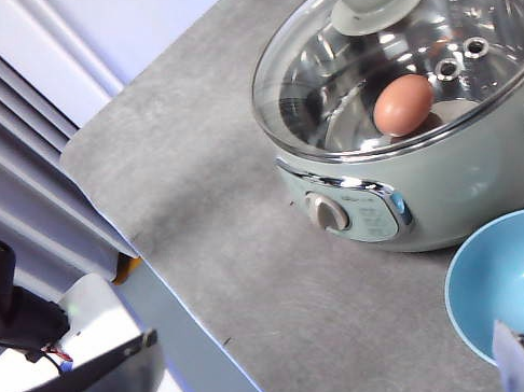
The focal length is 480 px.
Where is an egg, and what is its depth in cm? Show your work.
Position in the image: (404, 102)
Opposite edges: (379, 130), (427, 82)
Size in pixels = √((427 - 379)² + (130 - 82)²) = 68 px
Real size ≈ 5.5 cm
Distance = focal length × real size / size in pixels = 480 × 5.5 / 68 = 38.8 cm
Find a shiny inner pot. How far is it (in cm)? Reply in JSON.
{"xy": [469, 41], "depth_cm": 42.1}
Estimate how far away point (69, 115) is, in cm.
138.7
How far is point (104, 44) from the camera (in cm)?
133.5
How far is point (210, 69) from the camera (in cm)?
72.9
